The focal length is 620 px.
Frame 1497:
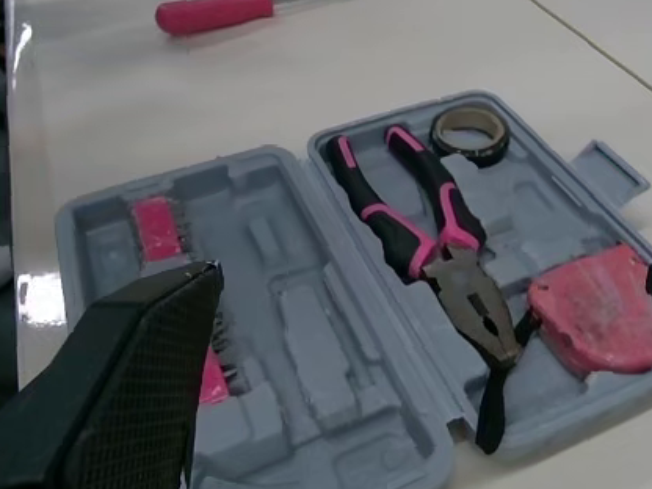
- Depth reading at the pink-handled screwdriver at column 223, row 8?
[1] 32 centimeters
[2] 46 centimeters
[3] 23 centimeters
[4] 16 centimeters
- [2] 46 centimeters
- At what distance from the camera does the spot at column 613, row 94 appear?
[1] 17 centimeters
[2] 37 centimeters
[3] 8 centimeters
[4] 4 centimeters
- [2] 37 centimeters
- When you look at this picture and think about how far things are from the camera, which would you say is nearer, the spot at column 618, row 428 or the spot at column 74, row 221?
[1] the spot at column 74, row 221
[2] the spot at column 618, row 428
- [2] the spot at column 618, row 428
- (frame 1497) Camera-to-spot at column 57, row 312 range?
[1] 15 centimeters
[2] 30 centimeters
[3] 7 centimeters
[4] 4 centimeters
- [2] 30 centimeters
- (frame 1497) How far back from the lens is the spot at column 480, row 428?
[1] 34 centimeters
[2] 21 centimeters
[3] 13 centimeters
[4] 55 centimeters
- [2] 21 centimeters
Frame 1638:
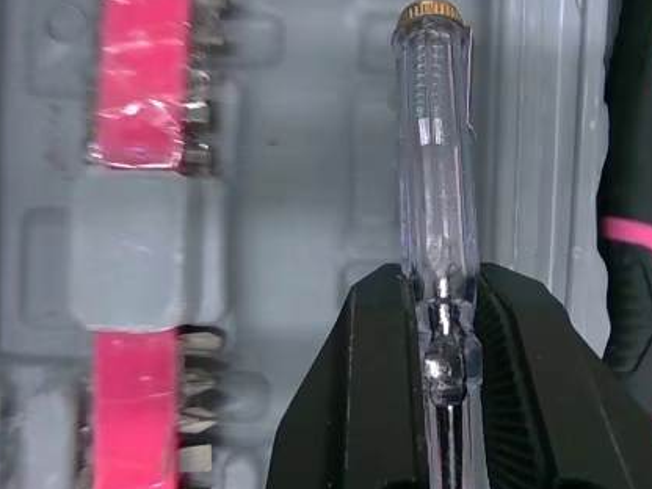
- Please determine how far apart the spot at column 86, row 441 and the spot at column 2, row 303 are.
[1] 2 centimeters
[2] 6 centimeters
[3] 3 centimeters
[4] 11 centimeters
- [3] 3 centimeters
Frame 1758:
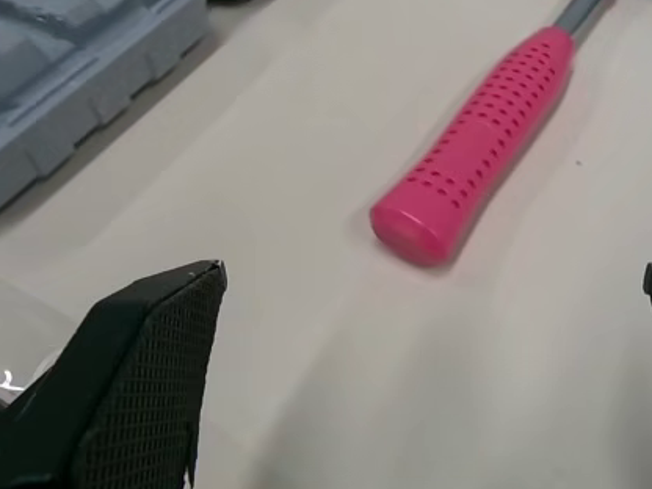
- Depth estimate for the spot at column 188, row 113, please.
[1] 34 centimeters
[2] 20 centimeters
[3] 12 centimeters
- [2] 20 centimeters
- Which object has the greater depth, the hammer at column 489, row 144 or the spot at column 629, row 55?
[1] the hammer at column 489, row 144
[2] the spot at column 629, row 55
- [2] the spot at column 629, row 55
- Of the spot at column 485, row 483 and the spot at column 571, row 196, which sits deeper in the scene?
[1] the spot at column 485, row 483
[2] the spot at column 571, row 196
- [2] the spot at column 571, row 196
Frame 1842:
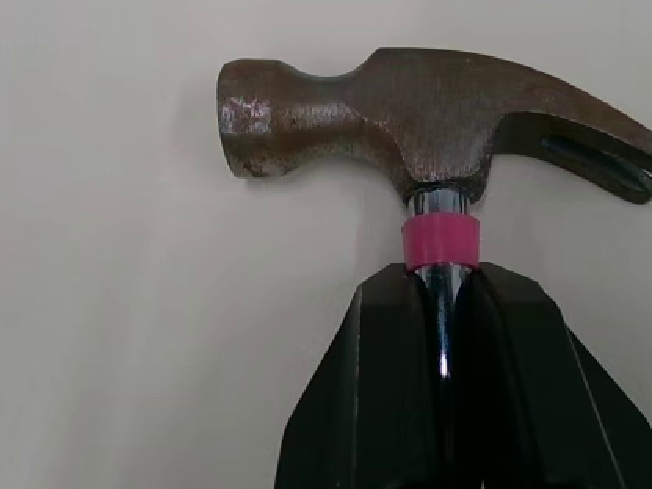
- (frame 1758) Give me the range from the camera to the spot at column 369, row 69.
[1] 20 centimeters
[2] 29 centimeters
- [1] 20 centimeters
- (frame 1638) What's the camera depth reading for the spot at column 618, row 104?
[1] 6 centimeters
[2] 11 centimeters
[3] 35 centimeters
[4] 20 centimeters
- [2] 11 centimeters
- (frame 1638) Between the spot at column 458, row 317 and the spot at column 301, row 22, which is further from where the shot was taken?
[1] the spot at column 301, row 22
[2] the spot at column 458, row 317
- [1] the spot at column 301, row 22
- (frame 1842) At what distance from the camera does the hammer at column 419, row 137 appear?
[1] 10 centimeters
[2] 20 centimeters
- [1] 10 centimeters
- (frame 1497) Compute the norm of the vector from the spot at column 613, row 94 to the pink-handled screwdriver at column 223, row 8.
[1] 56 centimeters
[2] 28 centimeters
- [2] 28 centimeters
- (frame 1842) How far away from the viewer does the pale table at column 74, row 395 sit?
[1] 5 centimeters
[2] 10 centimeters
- [2] 10 centimeters
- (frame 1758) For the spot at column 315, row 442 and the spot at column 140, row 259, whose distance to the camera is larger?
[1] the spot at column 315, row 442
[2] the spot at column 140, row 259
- [2] the spot at column 140, row 259
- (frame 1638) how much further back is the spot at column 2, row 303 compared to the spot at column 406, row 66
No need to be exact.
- 3 centimeters.
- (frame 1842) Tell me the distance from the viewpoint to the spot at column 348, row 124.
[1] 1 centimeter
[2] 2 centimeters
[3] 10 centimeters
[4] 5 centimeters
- [3] 10 centimeters
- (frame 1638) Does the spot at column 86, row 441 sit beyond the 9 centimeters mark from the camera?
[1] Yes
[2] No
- [1] Yes
